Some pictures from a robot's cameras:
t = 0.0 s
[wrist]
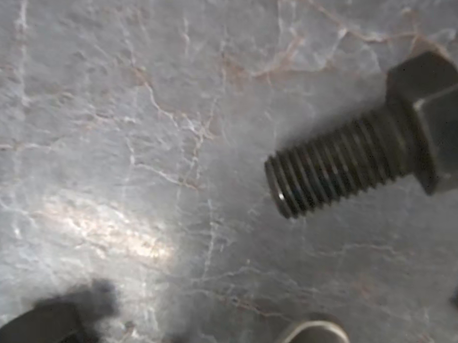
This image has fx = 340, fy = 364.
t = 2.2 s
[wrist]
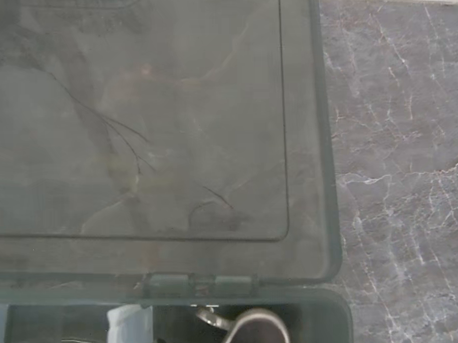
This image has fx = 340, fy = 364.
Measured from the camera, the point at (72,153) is 181 mm away.
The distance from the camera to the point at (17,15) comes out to 204 mm.
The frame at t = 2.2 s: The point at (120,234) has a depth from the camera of 169 mm.
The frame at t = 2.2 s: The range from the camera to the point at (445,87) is 196 mm.
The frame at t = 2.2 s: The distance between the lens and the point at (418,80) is 197 mm.
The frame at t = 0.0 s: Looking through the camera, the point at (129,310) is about 95 mm away.
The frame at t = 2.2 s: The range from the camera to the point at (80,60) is 197 mm.
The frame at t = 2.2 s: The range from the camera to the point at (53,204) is 173 mm.
